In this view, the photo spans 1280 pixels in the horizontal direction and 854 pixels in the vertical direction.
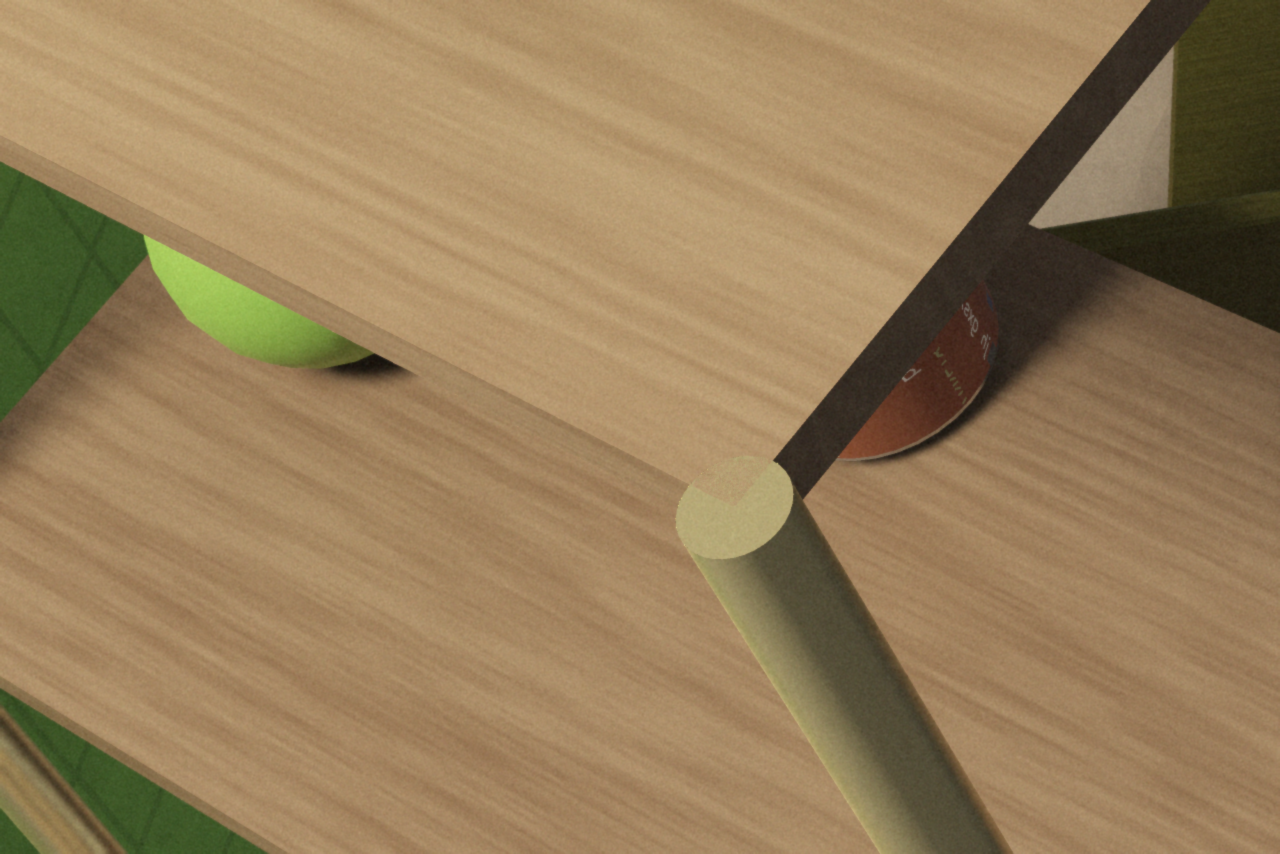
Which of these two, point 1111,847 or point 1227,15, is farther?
point 1227,15

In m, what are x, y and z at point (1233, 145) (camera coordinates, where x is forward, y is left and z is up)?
(1.447, -0.171, 0.081)

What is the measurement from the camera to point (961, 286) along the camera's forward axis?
0.65m

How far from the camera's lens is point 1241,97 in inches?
57.35

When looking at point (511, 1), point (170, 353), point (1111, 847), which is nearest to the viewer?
point (511, 1)

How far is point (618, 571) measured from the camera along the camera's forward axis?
3.398 feet

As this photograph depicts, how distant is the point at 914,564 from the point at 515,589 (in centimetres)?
8.8

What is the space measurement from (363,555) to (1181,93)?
0.47 metres

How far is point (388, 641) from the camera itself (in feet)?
3.44

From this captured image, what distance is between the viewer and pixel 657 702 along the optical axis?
39.82 inches

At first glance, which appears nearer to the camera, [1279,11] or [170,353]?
[170,353]

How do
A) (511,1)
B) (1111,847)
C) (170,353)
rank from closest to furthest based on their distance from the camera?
(511,1)
(1111,847)
(170,353)

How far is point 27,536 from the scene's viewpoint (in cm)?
110.4

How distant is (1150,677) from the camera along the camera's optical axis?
0.97m

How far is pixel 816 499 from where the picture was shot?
1027 mm

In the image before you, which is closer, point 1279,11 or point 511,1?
point 511,1

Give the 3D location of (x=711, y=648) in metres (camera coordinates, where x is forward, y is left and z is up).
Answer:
(1.015, -0.014, -0.045)

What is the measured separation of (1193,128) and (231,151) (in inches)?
30.85

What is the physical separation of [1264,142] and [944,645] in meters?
0.48

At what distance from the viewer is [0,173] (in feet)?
5.22

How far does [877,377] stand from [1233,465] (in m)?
0.36

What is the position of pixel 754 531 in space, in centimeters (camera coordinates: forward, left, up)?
(62.9, -1.4, -1.3)

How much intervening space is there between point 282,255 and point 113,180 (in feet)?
0.12
